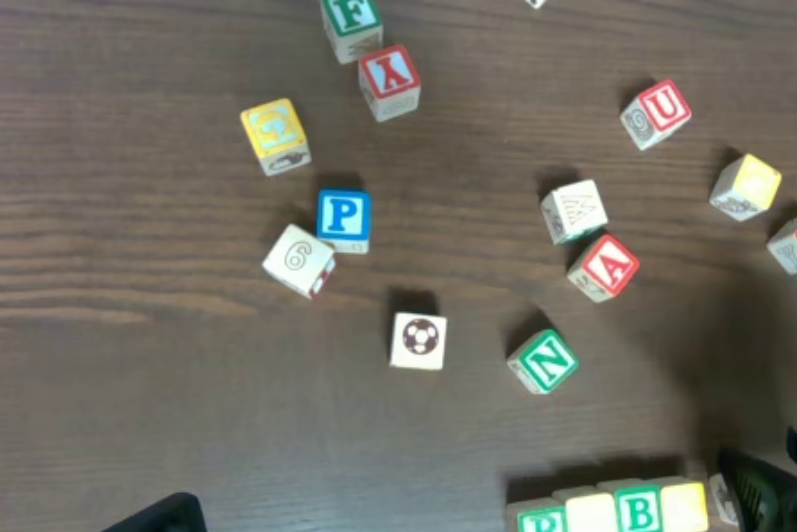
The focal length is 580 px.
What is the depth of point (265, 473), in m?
0.344
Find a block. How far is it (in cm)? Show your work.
Pixel: (273, 128)
Endpoints: (264, 105), (290, 170)
Size in pixels = √((290 - 264)² + (170 - 105)²) = 70 px
Actual size ≈ 3.9 cm
Distance = focal length × actual size / size in pixels = 580 × 3.9 / 70 = 32.3 cm
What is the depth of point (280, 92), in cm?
37.4
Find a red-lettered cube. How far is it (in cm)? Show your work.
Pixel: (608, 266)
Endpoints: (584, 293), (624, 248)
Size in pixels = √((624 - 584)² + (293 - 248)²) = 60 px
Actual size ≈ 3.9 cm
Distance = focal length × actual size / size in pixels = 580 × 3.9 / 60 = 37.7 cm
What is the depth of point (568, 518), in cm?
34.0
